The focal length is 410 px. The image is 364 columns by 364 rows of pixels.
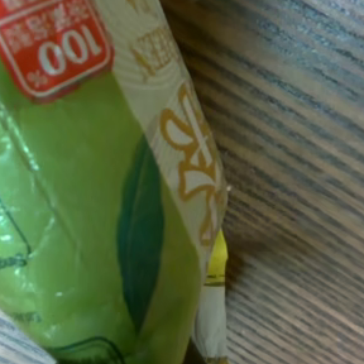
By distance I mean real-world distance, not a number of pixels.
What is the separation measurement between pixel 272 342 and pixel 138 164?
3.19 inches

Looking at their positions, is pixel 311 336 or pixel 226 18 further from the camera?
pixel 311 336

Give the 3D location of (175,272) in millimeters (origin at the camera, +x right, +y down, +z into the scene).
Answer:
(-1, 14, 66)

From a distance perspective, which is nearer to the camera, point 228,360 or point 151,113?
point 151,113

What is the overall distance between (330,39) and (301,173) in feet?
0.10

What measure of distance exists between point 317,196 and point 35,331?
0.239ft

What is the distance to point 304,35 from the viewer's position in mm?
92

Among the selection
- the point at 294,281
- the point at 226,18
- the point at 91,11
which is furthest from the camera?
the point at 294,281

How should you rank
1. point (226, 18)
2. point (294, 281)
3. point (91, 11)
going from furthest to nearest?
point (294, 281) → point (226, 18) → point (91, 11)

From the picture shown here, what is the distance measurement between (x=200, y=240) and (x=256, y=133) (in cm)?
3.8

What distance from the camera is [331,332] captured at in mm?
116

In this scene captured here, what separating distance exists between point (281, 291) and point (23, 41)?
9.1 centimetres

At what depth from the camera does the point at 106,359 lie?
0.196ft

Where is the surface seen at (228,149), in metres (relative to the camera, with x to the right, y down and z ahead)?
(0.011, -0.008, 0.102)

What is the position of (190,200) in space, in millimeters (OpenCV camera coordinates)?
(1, 3, 71)

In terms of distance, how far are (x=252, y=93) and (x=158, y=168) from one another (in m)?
0.04

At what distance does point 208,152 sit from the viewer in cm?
7.9

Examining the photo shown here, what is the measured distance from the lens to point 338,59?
0.09 meters

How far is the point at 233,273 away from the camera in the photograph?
0.371 ft

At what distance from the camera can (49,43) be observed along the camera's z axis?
2.06 inches

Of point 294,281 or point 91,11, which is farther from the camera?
point 294,281

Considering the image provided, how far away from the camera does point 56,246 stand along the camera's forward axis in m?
0.06

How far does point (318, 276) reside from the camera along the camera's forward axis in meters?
0.11
